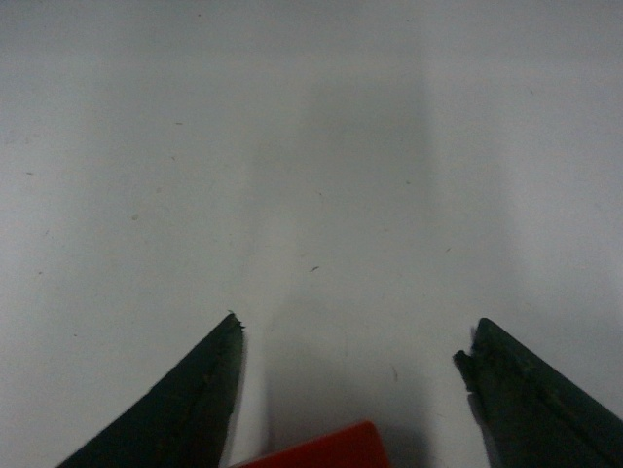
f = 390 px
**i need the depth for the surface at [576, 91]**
128 mm

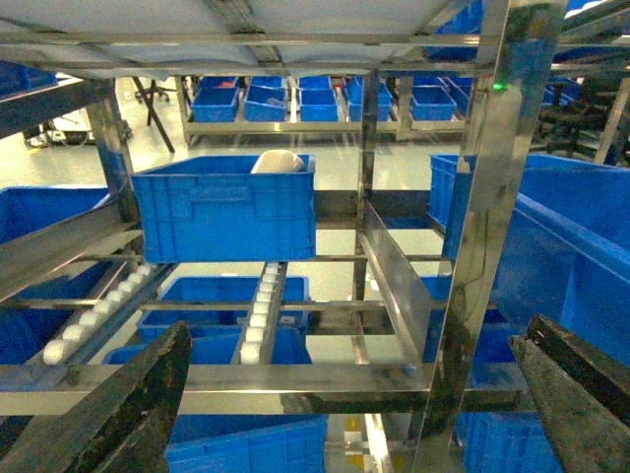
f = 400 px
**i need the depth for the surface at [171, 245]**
713 mm

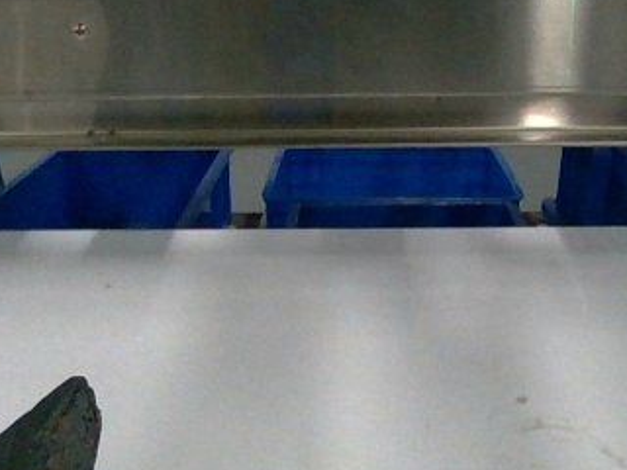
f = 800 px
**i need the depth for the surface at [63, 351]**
460 mm

